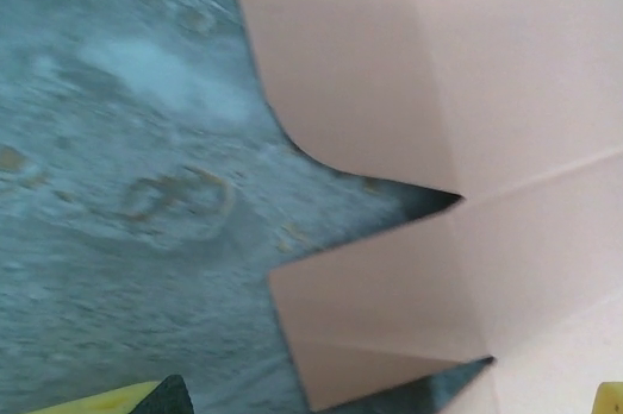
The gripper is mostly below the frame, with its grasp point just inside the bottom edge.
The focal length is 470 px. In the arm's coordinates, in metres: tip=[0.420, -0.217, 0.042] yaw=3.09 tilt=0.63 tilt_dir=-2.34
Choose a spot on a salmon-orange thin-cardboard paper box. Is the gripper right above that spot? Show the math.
Salmon-orange thin-cardboard paper box: at (568, 88)
Going straight down, the gripper lands at: (346, 378)
Error right in the image ≈ 0.063 m
Error up in the image ≈ 0.076 m
Image right, in the arm's axes = (cos(yaw), sin(yaw)) = (cos(3.09), sin(3.09)) = (-0.999, 0.052)
Image up, in the arm's axes = (-sin(yaw), cos(yaw)) = (-0.052, -0.999)
Move = error right × image right + error up × image up = 0.063 × (-0.999, 0.052) + 0.076 × (-0.052, -0.999) = (-0.067, -0.073) m
Target = tip + move = (0.420, -0.217) + (-0.067, -0.073) = (0.353, -0.290) m
Distance to move = √((-0.067)² + (-0.073)²) = 0.099 m
Lined up (within 0.02 m)? 0.099 ≥ 0.02, so no
